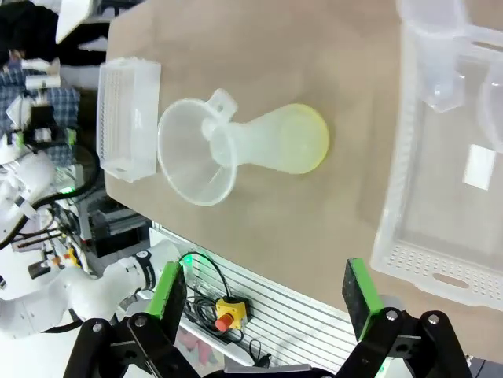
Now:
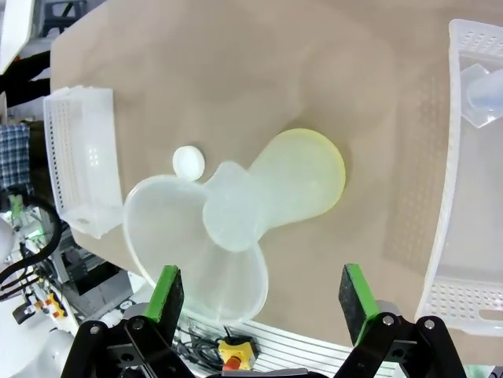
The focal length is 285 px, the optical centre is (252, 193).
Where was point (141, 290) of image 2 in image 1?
[158, 244]
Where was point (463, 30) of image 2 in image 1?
[416, 31]
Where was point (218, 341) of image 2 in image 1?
[217, 300]
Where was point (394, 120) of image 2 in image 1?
[370, 103]
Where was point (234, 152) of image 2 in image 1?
[249, 120]
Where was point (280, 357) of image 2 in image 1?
[271, 323]
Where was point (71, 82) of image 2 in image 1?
[127, 54]
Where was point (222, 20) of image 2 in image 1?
[252, 19]
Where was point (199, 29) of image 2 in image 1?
[234, 24]
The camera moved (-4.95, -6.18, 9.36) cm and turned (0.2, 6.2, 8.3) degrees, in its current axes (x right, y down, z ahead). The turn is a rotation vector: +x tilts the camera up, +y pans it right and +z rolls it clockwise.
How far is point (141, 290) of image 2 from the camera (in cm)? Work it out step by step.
In image 1: (158, 244)
Lens distortion: too large to triangulate
Estimated depth ≈ 77.7 cm
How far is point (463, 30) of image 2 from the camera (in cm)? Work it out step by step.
In image 1: (416, 31)
Lens distortion: too large to triangulate
Estimated depth ≈ 15.8 cm
